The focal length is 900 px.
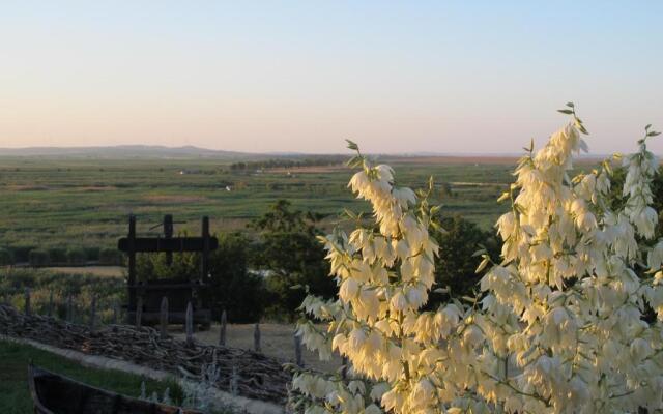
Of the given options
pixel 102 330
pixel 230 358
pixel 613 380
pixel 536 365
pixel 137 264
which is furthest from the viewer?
pixel 137 264

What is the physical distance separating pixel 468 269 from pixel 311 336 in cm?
1697

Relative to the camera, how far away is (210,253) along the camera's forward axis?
20141 mm

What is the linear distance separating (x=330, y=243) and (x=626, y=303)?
152 centimetres

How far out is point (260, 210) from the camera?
72.3 m

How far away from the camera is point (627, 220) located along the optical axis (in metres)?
4.71

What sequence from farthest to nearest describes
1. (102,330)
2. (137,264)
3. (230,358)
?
(137,264), (102,330), (230,358)

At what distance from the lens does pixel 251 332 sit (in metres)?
17.1

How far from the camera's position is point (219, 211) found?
70.8 m

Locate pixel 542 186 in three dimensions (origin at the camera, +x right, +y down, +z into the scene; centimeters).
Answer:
(106, -10, 457)

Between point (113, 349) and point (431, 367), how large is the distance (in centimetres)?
938

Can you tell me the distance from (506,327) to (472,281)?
17409 millimetres

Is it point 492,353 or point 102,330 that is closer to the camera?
point 492,353

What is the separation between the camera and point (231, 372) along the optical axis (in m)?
11.5

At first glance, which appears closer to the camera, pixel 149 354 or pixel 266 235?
pixel 149 354

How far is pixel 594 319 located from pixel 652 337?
0.42 meters

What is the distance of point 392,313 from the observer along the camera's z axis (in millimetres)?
4672

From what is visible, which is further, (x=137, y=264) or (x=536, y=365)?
(x=137, y=264)

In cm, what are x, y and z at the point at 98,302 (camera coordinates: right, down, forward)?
(-603, 248, 2344)

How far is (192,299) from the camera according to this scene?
16828mm

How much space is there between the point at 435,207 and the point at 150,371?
8287 millimetres

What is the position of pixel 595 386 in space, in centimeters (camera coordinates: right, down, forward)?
(132, 90, 454)

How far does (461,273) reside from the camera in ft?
69.4
